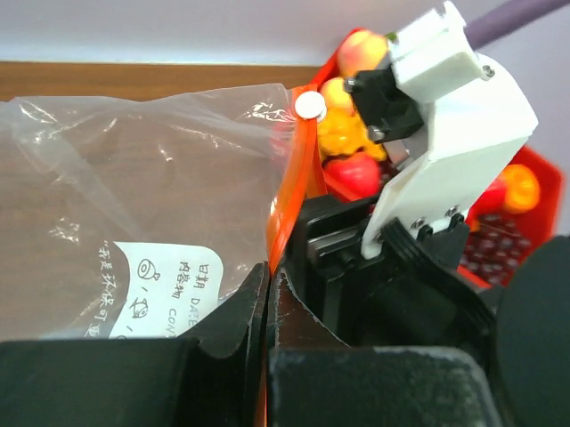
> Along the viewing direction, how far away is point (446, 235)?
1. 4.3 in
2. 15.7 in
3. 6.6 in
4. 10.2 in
3
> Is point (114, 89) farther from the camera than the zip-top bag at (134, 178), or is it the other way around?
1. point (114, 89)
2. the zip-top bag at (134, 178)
1
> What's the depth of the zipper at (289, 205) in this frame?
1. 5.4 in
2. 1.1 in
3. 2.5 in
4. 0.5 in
1
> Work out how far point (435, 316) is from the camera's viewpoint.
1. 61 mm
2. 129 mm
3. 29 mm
2
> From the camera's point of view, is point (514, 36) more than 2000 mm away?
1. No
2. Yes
1
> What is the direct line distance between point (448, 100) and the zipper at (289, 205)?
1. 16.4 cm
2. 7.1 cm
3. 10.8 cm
2
